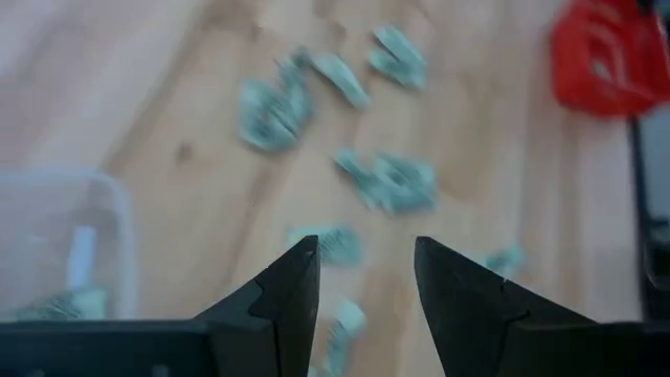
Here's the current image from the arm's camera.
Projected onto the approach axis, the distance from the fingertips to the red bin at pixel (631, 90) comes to 0.273 meters.
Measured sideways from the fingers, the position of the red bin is 0.299 meters to the right.
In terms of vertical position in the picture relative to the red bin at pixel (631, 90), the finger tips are further down.
